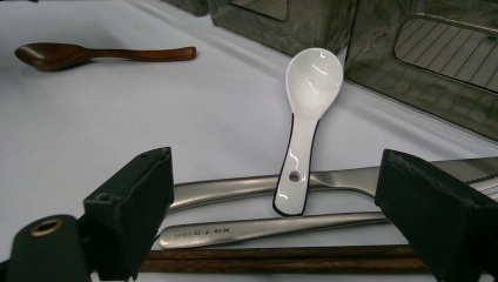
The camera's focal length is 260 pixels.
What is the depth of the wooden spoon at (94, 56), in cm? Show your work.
Physical span ≈ 17.6 cm
Edge pixels: (18, 56), (194, 56)
Span in the image = 194 - 18 = 176 px
Depth = focal length × physical span / span in the image = 260 × 17.6 / 176 = 26.0 cm
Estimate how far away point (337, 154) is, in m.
0.161
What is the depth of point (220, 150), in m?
0.170
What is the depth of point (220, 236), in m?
0.130
